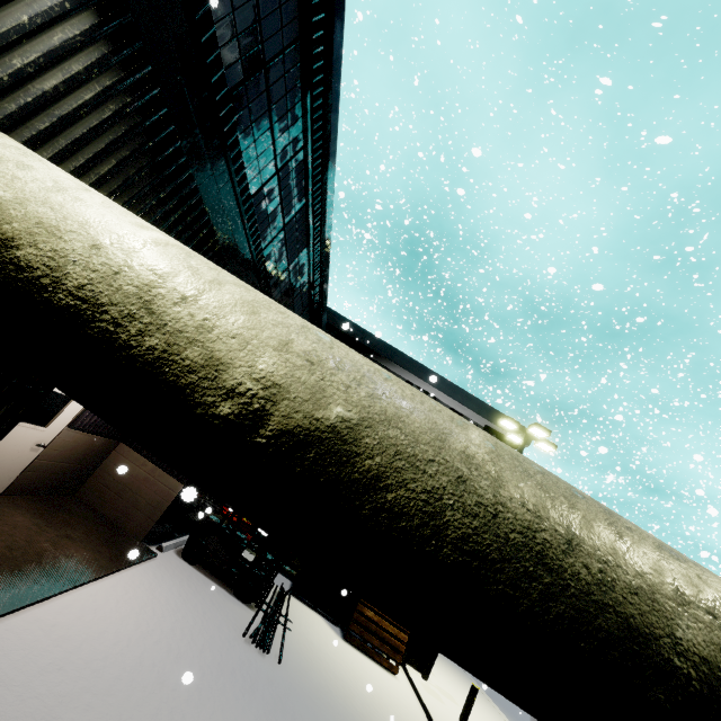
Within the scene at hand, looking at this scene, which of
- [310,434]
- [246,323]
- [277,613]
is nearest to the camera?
[310,434]

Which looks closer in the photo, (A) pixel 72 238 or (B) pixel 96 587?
(A) pixel 72 238

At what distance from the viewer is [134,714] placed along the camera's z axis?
4203 mm

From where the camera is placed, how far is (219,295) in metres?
1.77

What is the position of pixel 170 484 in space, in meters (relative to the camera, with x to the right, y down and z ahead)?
(-4.73, 3.11, 8.99)

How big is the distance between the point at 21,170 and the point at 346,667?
1185 cm

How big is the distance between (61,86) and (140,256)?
1.77 m

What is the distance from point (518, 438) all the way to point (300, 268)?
1296 centimetres

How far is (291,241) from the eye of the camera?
716 cm

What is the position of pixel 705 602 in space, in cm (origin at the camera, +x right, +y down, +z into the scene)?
(147, 103, 154)

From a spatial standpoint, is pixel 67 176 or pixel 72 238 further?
pixel 67 176

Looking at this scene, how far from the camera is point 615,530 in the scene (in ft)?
5.41

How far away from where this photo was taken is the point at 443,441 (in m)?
1.64

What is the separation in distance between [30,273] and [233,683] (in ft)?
23.4

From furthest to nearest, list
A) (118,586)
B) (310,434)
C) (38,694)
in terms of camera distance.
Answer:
(118,586) > (38,694) > (310,434)

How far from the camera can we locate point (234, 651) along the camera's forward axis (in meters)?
6.80

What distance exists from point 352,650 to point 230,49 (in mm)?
13998

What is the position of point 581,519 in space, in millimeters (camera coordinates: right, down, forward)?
(987, 711, 1607)

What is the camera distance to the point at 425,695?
1070 centimetres

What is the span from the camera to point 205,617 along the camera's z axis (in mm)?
7293

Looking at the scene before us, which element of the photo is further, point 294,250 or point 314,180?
point 294,250

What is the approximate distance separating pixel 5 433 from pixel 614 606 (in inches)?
196

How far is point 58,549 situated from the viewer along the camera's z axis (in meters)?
6.20
